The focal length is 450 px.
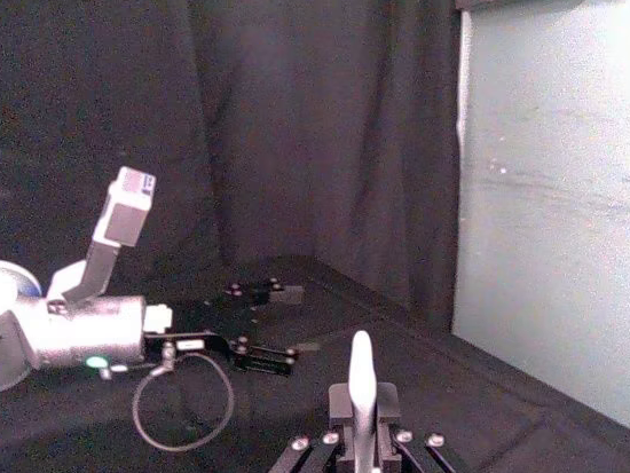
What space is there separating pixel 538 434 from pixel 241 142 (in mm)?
640

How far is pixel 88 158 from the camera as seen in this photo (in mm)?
720

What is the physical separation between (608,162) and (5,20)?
35.33 inches

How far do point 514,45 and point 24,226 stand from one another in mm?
862

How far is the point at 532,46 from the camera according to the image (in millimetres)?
736

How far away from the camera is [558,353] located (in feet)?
2.61

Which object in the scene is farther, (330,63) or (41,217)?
(330,63)

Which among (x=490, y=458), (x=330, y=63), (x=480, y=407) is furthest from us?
(x=330, y=63)

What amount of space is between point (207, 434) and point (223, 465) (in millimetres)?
41

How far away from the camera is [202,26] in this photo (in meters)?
0.73

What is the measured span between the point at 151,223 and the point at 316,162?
32.4 centimetres

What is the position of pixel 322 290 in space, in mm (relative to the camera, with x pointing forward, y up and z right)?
(772, -92, 13)

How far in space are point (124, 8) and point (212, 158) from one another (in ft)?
0.87

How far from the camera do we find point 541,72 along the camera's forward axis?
28.79 inches

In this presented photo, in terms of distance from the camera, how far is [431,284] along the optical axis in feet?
3.08

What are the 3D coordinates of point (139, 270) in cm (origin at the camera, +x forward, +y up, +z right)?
(81.5, -6.1, -31.3)

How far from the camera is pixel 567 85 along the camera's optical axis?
0.70 meters

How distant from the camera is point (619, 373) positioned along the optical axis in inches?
27.98

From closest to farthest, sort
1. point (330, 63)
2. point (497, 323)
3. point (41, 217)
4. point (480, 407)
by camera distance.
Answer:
1. point (480, 407)
2. point (41, 217)
3. point (330, 63)
4. point (497, 323)

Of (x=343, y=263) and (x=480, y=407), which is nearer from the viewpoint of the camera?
(x=480, y=407)

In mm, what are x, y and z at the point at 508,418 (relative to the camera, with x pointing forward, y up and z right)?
(451, -185, 196)

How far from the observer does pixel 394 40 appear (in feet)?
2.72
